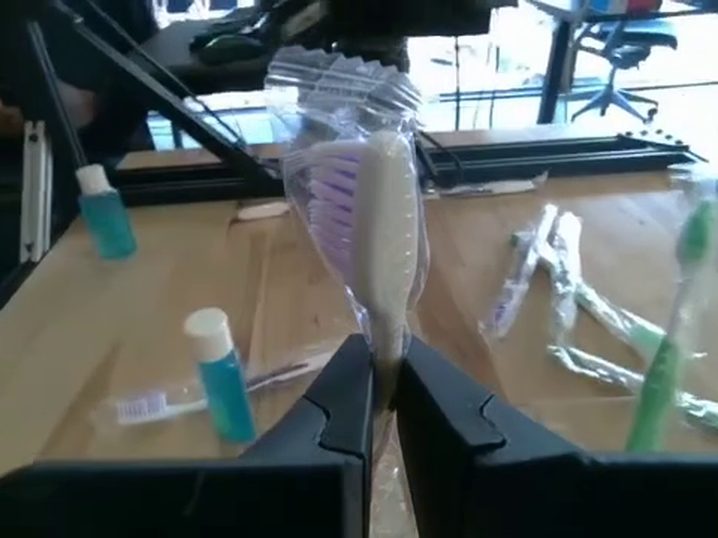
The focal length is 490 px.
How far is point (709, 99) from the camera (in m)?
3.033
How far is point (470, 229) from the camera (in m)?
0.481
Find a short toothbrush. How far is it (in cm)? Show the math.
Position in the image: (364, 184)
Edge pixels: (357, 141), (383, 403)
Size in the image = √((383 - 357)² + (403 - 141)²) = 263 px
Physical size ≈ 5.0 cm
Depth = focal length × physical size / size in the image = 490 × 5.0 / 263 = 9.3 cm
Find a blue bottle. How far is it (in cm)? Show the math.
Position in the image: (207, 322)
Edge pixels: (202, 382), (241, 371)
Size in the image = √((241 - 202)² + (382 - 371)²) = 41 px
Physical size ≈ 2.2 cm
Depth = focal length × physical size / size in the image = 490 × 2.2 / 41 = 26.3 cm
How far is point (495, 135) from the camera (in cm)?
66.5
